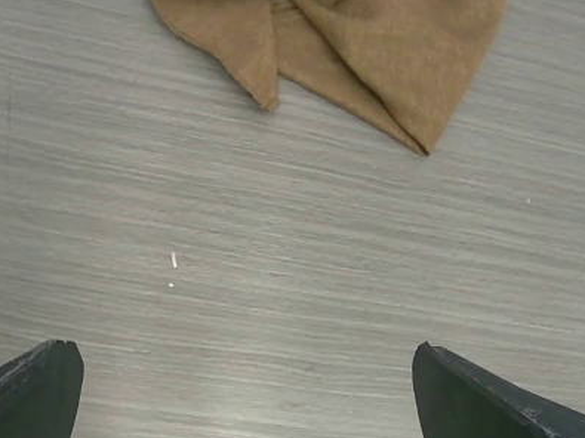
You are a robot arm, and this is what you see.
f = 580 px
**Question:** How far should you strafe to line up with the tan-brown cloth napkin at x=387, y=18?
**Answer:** Right: 0.103 meters

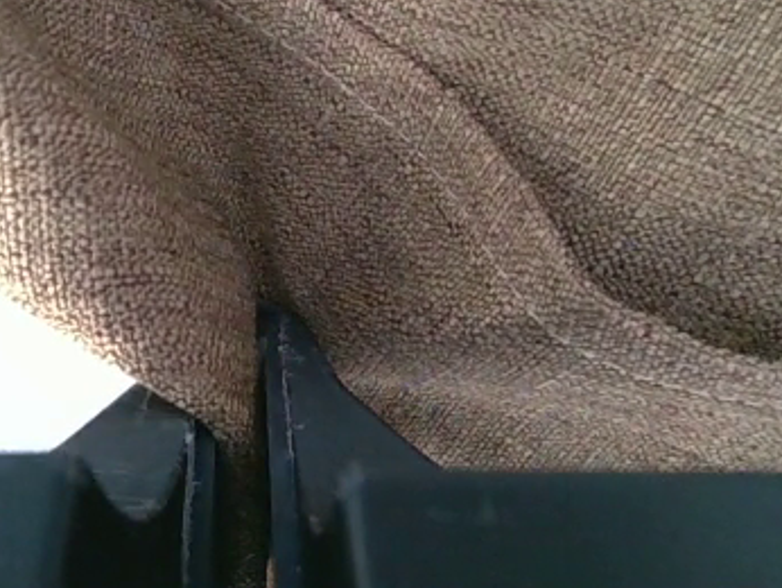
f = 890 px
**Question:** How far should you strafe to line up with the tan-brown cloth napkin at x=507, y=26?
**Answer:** Right: 0.032 meters

